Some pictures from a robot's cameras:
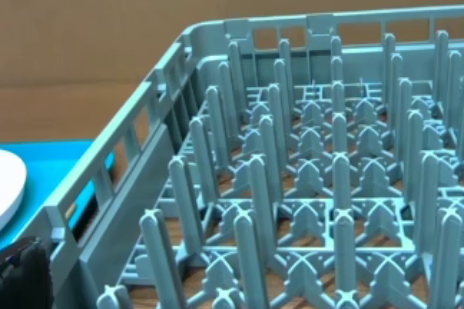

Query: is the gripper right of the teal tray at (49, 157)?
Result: Yes.
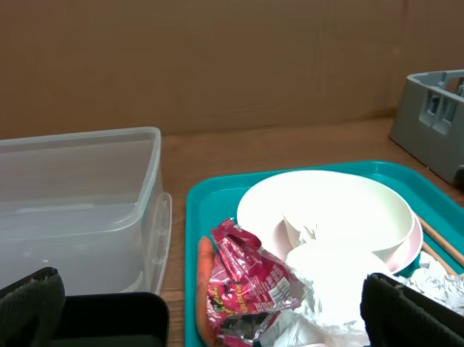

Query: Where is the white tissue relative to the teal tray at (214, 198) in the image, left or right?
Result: right
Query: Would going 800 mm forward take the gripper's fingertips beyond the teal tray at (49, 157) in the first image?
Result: Yes.
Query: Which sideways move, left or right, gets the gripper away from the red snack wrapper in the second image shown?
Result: left
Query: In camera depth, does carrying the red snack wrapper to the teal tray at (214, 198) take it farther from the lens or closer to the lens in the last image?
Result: farther
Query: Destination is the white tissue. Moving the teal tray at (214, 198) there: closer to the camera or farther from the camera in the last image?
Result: closer
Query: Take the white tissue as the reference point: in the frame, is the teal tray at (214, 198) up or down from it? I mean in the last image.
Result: up
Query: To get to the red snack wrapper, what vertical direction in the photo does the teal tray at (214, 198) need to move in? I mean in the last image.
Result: down
